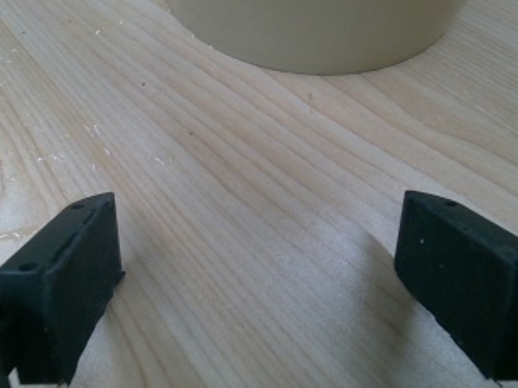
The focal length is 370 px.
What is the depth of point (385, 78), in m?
0.137
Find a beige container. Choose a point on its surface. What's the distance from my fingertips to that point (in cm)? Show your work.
Where the fingertips would meet: pixel (254, 206), depth ≈ 11.2 cm
Beige container: pixel (321, 29), depth ≈ 12.1 cm
Ahead = object depth − fingertip depth = 12.1 − 11.2 = 0.9 cm
Right of the fingertips ≈ 2.3 cm
Down from the fingertips ≈ -5.8 cm
Distance = √(ahead² + right² + down²) = √(0.9² + 2.3² + (-5.8)²) = 6.3 cm
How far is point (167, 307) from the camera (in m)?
0.097
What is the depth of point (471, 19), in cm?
15.4
